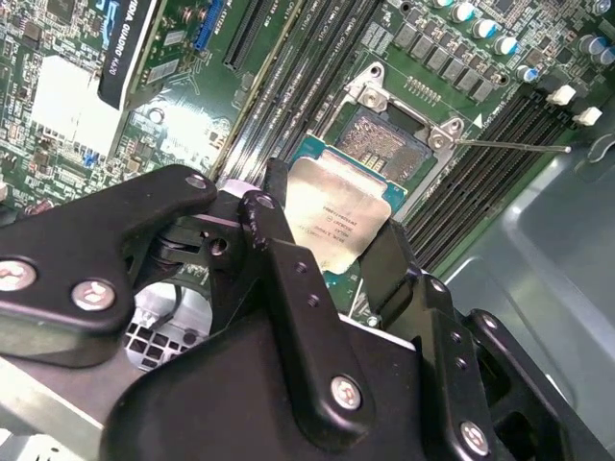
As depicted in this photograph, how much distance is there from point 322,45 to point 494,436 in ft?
0.610

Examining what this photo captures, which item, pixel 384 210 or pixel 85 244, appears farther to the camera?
pixel 384 210

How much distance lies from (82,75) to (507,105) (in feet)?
0.763

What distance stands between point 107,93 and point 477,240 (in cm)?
22.9

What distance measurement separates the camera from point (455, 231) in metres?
0.252

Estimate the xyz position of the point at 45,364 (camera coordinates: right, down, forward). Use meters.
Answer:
(-0.040, 0.021, 0.057)

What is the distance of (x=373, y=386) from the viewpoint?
2.94 inches

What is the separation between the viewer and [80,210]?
2.92 inches

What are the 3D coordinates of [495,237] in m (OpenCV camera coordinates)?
(0.122, 0.006, 0.244)

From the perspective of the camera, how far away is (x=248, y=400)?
60mm

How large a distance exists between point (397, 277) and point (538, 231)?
0.452 feet

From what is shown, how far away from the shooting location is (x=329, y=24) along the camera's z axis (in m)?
0.193

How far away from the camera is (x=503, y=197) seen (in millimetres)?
235

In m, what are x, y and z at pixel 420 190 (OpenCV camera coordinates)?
(0.071, -0.024, 0.237)

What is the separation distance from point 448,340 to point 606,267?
132mm

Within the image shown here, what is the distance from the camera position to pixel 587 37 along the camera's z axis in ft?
0.639

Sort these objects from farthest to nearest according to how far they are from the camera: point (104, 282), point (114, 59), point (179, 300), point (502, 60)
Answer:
1. point (179, 300)
2. point (502, 60)
3. point (114, 59)
4. point (104, 282)

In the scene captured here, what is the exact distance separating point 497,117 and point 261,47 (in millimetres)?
137

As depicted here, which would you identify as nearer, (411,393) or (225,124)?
(411,393)

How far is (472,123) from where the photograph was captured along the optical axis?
218 mm

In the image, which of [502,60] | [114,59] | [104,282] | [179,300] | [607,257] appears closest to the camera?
[104,282]

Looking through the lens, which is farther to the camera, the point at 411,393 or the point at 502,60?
the point at 502,60

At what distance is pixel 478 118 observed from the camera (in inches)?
8.52
